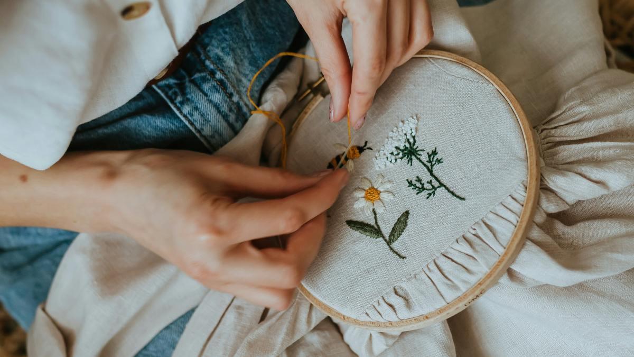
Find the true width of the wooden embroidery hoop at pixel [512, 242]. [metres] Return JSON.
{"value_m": 0.161}
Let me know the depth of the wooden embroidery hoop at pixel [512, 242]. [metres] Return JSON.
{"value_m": 0.357}
